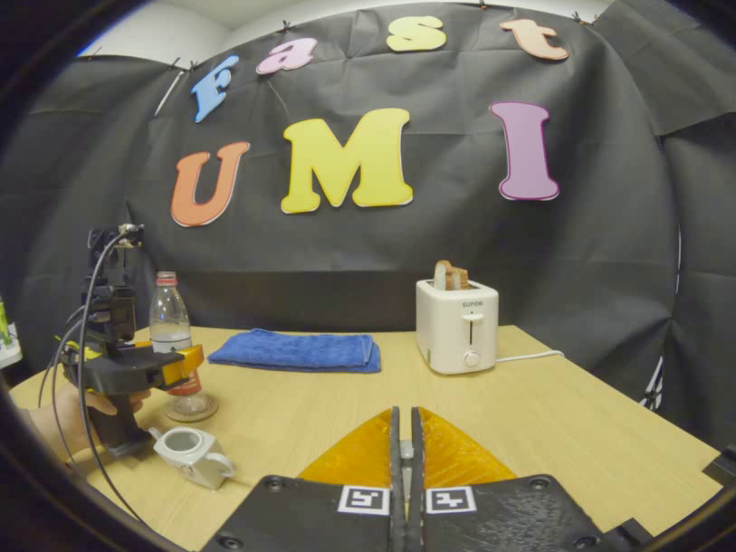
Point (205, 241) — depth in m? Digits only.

0.827

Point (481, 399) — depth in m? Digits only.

0.378

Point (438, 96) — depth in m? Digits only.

0.653

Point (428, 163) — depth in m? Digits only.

0.670

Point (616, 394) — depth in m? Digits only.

0.289

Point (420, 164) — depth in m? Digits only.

0.676

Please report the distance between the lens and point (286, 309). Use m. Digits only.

0.788

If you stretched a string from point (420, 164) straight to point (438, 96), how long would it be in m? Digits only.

0.260

